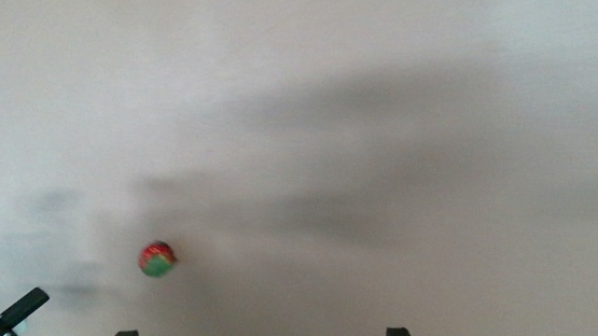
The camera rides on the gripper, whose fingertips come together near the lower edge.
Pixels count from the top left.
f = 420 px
> Which way is the lone strawberry, left or right of the gripper jaws?
Left.
> Estimate how much forward motion is left before the fingertips come level with the lone strawberry. No need to be exact.
About 25 centimetres.
